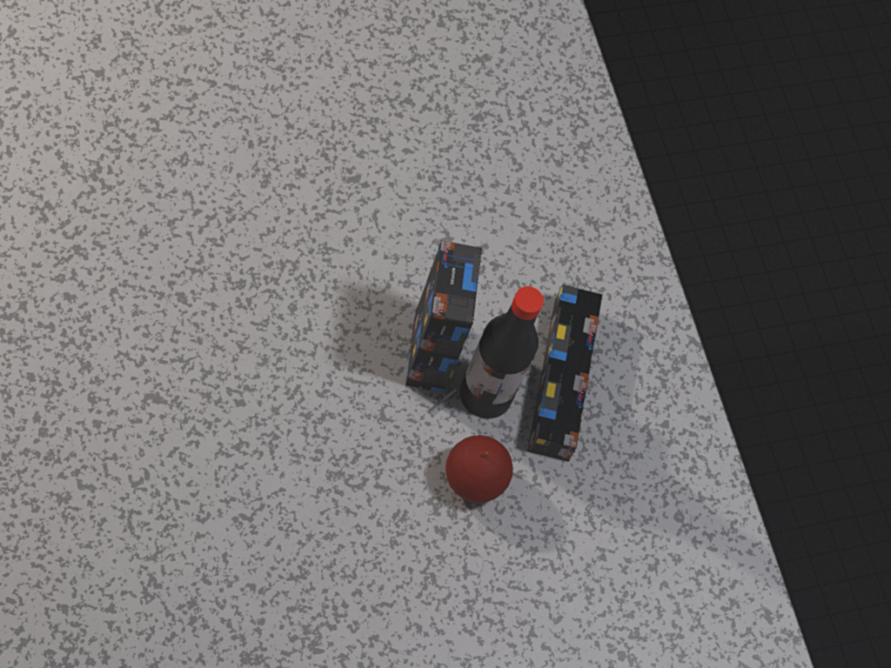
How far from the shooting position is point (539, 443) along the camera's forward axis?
2417mm

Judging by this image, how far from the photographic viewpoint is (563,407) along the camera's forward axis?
2428mm

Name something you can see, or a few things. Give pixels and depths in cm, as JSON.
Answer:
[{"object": "bottle", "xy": [502, 357], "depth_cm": 232.4}]

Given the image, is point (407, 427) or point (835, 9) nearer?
point (407, 427)

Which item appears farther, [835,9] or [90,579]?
[835,9]

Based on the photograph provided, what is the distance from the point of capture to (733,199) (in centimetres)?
365.5

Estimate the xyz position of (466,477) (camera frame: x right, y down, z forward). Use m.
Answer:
(0.023, 0.152, 2.353)

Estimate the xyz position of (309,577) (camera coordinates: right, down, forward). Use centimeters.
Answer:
(-14.3, 25.6, 233.3)

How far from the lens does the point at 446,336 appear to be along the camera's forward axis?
92.00 inches

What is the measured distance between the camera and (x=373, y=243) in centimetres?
252.5

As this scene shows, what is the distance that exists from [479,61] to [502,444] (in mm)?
499

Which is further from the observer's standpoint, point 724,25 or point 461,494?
point 724,25

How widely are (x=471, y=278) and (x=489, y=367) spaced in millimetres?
98

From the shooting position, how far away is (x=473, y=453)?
235.7 cm

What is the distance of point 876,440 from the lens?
137.82 inches

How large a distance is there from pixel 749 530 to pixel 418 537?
37.0cm

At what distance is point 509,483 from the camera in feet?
7.80

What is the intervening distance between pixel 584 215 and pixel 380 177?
24.2 centimetres
